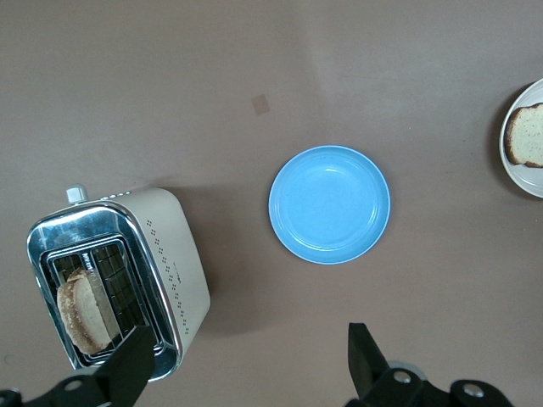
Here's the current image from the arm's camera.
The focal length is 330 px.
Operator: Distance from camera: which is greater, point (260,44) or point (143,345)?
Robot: Point (260,44).
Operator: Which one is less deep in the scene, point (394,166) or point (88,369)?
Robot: Point (88,369).
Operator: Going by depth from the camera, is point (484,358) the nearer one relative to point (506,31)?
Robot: No.
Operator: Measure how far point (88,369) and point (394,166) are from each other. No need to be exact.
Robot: 542mm.
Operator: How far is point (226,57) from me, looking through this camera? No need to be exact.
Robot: 536mm.
